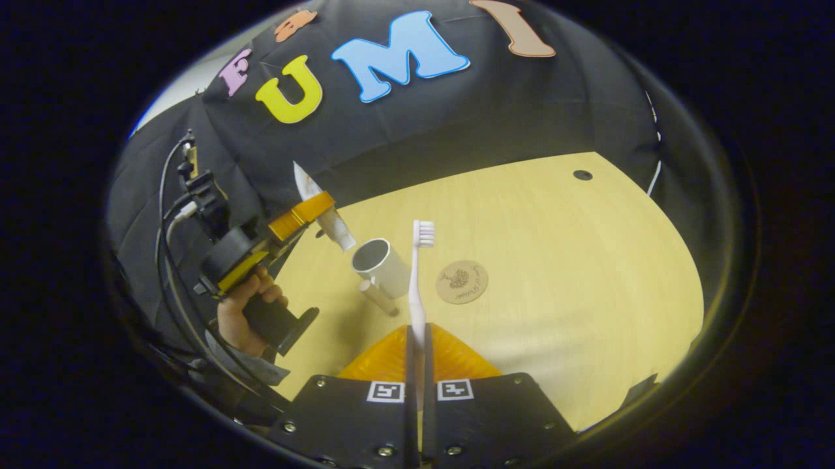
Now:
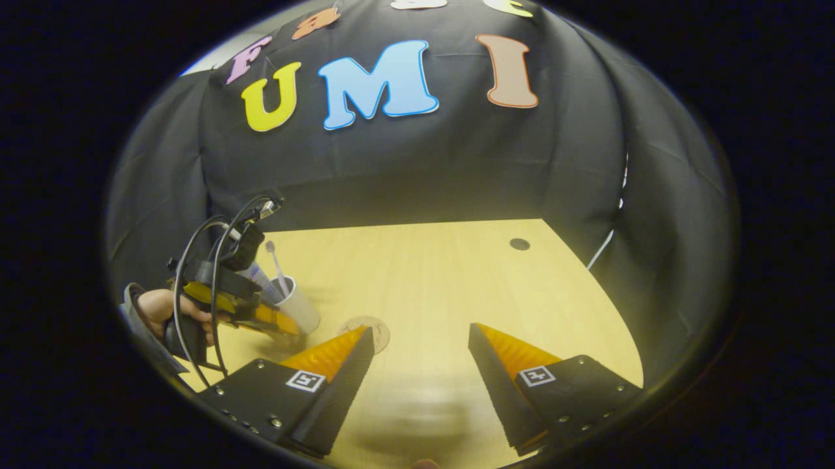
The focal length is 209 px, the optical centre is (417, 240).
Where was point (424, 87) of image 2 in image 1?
[448, 48]
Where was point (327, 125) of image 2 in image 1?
[364, 98]
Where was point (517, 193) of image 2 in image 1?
[566, 132]
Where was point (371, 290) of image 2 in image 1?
[460, 236]
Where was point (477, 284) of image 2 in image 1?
[555, 218]
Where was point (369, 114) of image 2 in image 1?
[404, 80]
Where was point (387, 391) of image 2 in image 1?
[499, 332]
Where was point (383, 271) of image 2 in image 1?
[466, 218]
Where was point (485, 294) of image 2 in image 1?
[565, 225]
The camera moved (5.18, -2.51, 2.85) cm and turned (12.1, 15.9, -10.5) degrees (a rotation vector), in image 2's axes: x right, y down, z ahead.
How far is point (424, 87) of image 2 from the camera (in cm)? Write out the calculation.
In image 1: (448, 48)
Lens distortion: too large to triangulate
Depth by eye ≈ 40.2 cm
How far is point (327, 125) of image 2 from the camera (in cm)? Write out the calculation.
In image 1: (364, 98)
Lens distortion: too large to triangulate
Depth by eye ≈ 50.4 cm
